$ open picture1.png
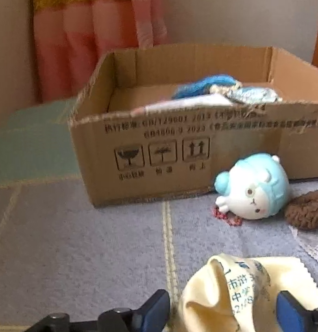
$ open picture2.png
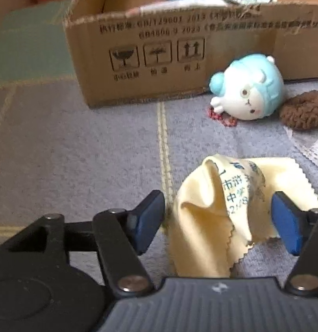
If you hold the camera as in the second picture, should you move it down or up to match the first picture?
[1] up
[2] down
1

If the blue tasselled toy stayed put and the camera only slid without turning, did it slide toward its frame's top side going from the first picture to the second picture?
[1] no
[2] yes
1

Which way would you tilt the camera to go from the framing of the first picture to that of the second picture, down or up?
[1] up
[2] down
2

